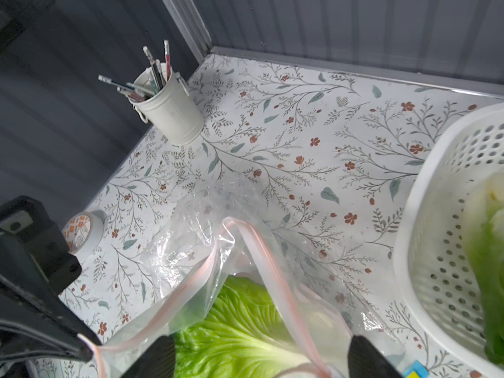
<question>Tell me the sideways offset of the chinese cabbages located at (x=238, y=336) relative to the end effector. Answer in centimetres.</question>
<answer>Around 2.4 cm left.</answer>
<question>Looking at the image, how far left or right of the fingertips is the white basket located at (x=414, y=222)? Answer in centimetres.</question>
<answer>It comes to 14.0 cm right.</answer>
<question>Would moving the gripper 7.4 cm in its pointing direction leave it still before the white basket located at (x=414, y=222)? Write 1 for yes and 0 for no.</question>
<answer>1</answer>
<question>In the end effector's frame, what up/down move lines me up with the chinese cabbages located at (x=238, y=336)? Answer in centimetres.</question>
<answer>It's 11.0 cm down in the gripper's frame.</answer>
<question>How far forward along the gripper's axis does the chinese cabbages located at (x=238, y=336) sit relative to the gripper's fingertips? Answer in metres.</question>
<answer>0.091 m forward.</answer>
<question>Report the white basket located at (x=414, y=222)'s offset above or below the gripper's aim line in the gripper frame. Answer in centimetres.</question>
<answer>It's 2.6 cm down.</answer>
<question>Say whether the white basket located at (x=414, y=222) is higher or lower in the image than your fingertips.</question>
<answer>The white basket located at (x=414, y=222) is higher in the image.</answer>
